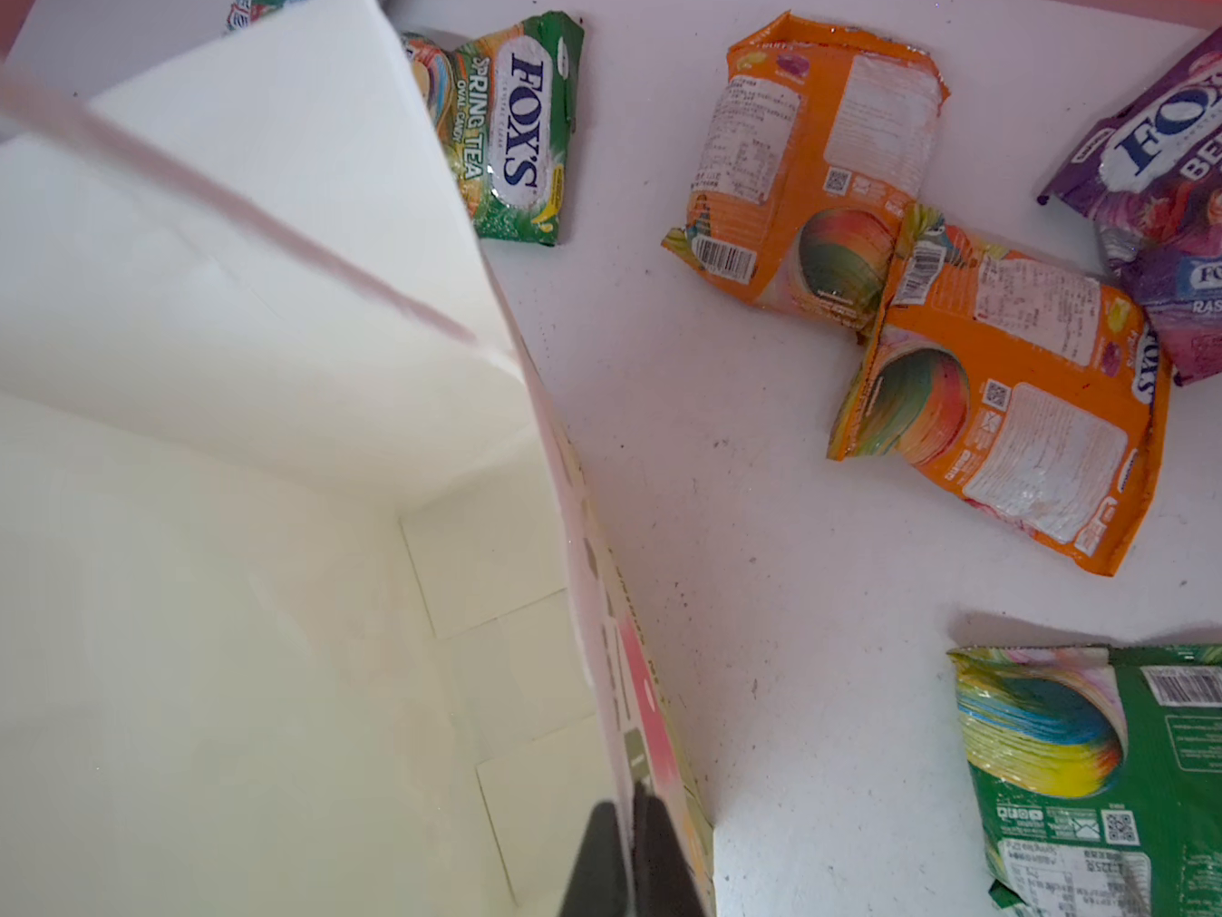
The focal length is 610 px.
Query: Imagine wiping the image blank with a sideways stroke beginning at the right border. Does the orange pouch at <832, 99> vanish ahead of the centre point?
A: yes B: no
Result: A
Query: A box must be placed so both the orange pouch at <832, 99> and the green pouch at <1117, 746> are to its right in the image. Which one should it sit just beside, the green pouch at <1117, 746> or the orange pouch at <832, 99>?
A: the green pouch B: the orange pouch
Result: B
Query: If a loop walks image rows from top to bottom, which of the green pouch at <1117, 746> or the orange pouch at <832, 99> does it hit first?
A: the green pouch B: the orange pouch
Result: B
